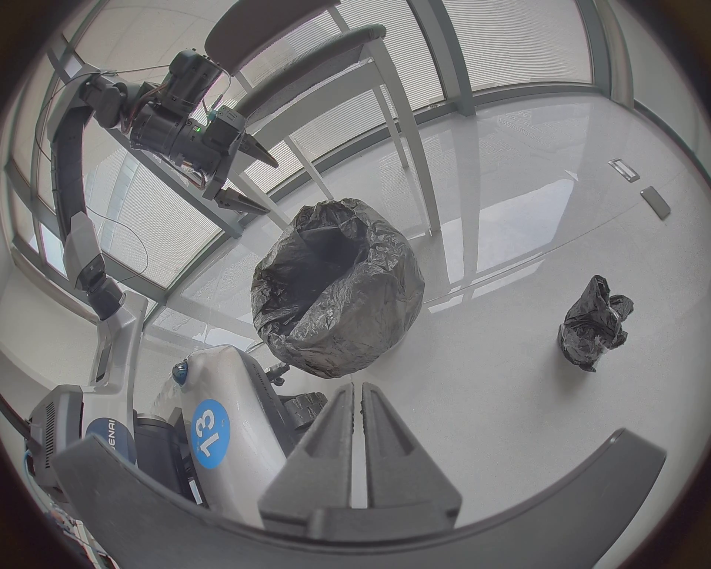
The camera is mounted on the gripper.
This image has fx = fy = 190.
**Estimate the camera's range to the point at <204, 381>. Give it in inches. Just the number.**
9.1

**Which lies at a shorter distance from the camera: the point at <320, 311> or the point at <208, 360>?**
point at <320, 311>

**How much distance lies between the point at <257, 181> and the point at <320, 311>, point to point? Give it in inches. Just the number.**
44.7

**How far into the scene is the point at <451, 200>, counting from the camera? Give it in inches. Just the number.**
19.0

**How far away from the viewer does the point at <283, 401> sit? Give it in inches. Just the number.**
11.6

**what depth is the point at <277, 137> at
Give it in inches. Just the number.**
10.4

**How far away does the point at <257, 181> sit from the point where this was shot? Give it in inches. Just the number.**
38.6

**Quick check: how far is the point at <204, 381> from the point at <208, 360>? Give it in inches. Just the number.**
1.6

